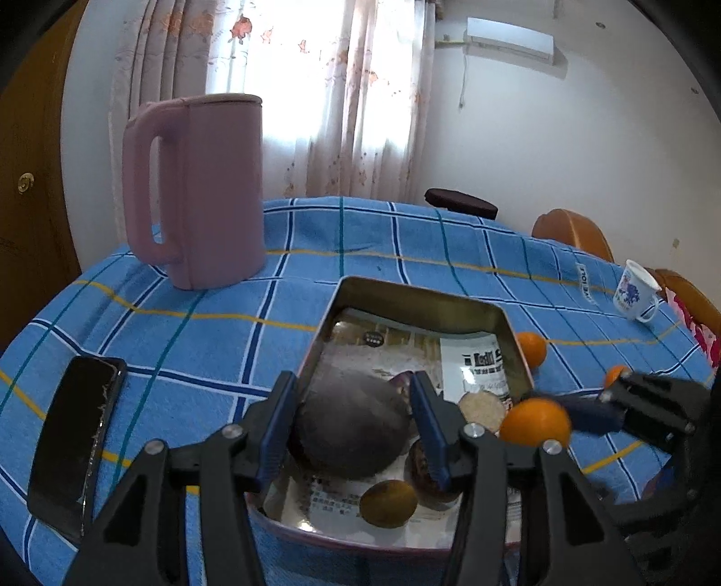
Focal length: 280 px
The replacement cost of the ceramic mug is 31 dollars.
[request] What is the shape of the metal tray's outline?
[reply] The metal tray is roughly rectangular with rounded corners.
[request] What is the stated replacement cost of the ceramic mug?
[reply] The stated replacement cost of the ceramic mug is 31 dollars.
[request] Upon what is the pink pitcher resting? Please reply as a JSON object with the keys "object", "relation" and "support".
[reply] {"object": "pink pitcher", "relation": "on", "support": "table covered with a blue checked cloth"}
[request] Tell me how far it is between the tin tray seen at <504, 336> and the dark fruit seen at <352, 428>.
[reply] 182 mm
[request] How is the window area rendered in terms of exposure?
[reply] The window area is brightly overexposed by the light coming through the curtains.
